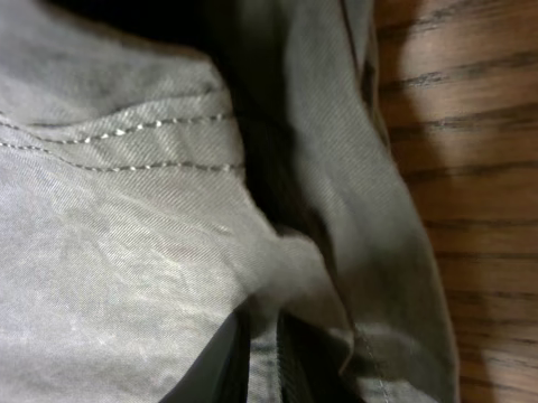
Is the grey cloth located at <104, 223> further left than the gripper is? (yes/no)
yes
Identify whether the end effector should move up or down in the wrist image to point at the grey cloth located at <104, 223>.
up
